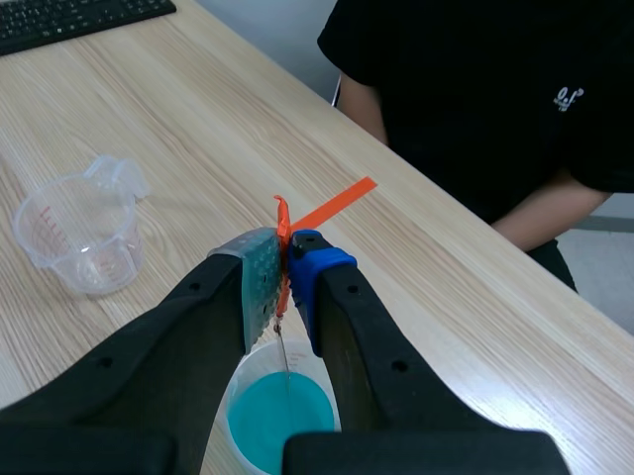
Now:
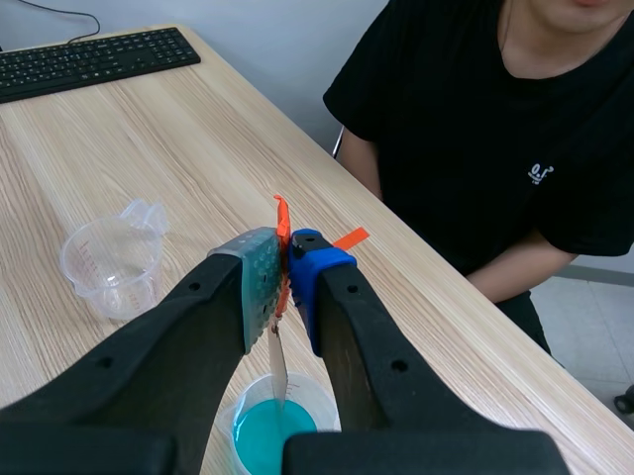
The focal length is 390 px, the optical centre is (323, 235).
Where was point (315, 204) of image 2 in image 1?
[314, 155]
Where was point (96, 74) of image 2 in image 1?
[59, 30]
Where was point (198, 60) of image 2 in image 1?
[173, 9]
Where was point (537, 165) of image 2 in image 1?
[564, 89]
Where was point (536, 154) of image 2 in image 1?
[566, 75]
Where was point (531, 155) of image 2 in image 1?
[560, 77]
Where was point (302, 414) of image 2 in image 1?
[312, 386]
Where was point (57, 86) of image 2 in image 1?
[15, 45]
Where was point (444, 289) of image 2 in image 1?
[466, 239]
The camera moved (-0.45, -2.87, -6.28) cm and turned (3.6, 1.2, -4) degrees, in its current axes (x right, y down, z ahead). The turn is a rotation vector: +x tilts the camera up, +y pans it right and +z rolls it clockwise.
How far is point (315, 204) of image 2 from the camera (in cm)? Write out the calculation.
Match in image 1: (314, 155)
Lens distortion: small
With the camera's turn undone = (314, 155) rotated by (-3.6, -1.2, 4) degrees = (311, 179)
Parallax in y = 179 - 204 = -25 px
Pixels from centre = 179 - 235 = -56 px
Depth = (focal length * move down - pixels from centre * move ahead) / parallax = (390 * (-2.87) - (-56) * (-6.28)) / (-25) = (-1119.3 - 351.68) / (-25) = -1470.98 / (-25) = 58.8 cm
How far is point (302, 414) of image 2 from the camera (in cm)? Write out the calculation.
Match in image 1: (312, 386)
Lens distortion: small
With the camera's turn undone = (312, 386) rotated by (-3.6, -1.2, 4) degrees = (292, 414)
Parallax in x = 292 - 302 = -10 px
Pixels from centre = 292 - 323 = -31 px
Depth = (focal length * move right - pixels from centre * move ahead) / parallax = (390 * (-0.45) - (-31) * (-6.28)) / (-10) = (-175.5 - 194.68) / (-10) = -370.18 / (-10) = 37.0 cm
